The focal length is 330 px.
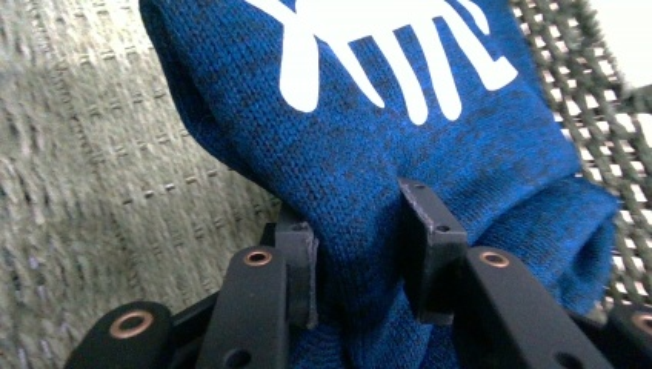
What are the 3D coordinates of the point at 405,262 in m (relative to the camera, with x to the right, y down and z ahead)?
(0.021, 0.021, 0.089)

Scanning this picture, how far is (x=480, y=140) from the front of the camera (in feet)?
0.49

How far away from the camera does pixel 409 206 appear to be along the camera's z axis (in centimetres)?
8.7

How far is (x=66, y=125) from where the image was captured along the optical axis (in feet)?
0.52

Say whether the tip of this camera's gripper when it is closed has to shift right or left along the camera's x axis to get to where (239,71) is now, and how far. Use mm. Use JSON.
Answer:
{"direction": "left", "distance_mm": 30}

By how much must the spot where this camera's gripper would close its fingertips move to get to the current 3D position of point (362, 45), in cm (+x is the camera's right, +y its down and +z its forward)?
(0.3, -5.7, 0.6)

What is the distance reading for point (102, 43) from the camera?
17.2 cm

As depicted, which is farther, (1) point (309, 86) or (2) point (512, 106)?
(2) point (512, 106)

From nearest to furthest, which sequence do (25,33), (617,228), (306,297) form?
(306,297), (25,33), (617,228)

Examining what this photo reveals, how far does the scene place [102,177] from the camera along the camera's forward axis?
0.534 ft

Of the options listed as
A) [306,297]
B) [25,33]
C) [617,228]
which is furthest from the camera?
[617,228]

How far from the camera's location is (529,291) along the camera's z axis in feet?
0.20

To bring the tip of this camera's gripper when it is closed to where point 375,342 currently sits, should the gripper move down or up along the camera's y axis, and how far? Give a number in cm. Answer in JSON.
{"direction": "down", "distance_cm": 3.6}

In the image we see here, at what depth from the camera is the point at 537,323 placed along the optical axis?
0.174 ft

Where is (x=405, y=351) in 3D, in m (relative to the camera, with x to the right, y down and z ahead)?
(0.023, 0.048, 0.095)

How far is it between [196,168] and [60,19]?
4.01 inches

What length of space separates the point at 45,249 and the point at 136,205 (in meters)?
0.04

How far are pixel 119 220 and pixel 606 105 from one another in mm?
264

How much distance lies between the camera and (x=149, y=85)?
0.571 ft

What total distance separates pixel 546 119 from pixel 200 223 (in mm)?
186

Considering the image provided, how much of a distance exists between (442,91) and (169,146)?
135 millimetres

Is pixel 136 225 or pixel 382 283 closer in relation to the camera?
pixel 382 283

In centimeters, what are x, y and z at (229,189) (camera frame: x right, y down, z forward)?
(-5.1, 0.3, 17.5)

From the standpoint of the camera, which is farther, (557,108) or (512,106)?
(557,108)

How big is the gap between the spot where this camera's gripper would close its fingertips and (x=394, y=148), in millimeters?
24

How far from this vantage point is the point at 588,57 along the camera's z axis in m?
0.18

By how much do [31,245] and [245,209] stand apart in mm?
95
